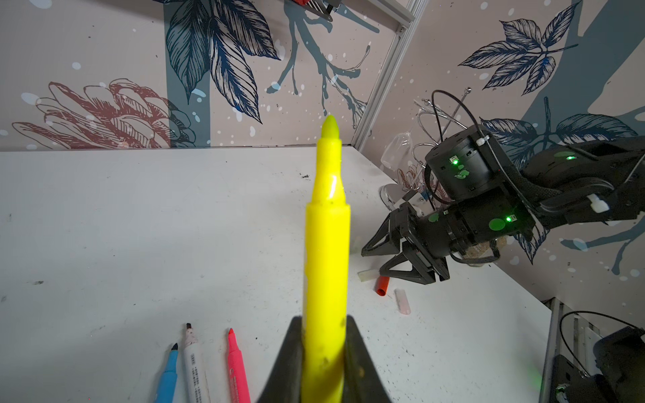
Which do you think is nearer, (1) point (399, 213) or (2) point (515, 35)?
(1) point (399, 213)

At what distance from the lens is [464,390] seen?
12.32 inches

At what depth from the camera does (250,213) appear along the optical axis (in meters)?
0.43

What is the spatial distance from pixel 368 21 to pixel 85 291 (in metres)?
0.82

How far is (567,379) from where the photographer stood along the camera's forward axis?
376 mm

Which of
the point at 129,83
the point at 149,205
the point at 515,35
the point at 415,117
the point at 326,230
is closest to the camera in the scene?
the point at 326,230

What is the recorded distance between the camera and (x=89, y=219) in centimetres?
31.5

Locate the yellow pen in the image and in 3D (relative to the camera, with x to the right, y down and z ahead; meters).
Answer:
(326,251), at (0.001, 0.015, 0.065)

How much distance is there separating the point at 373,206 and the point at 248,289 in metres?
0.39

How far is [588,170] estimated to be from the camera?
0.675 ft

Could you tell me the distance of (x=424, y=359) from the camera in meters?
0.33

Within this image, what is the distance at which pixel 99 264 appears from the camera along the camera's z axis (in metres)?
0.28

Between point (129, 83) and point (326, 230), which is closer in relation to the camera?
point (326, 230)

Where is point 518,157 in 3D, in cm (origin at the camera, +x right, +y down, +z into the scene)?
(49.9, -9.3, 57.2)

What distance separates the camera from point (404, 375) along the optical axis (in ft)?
0.99

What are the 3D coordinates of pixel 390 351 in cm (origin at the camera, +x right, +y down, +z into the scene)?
(9.8, 20.4, 31.9)

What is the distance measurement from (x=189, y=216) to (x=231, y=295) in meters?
0.15

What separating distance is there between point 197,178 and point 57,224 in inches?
7.78
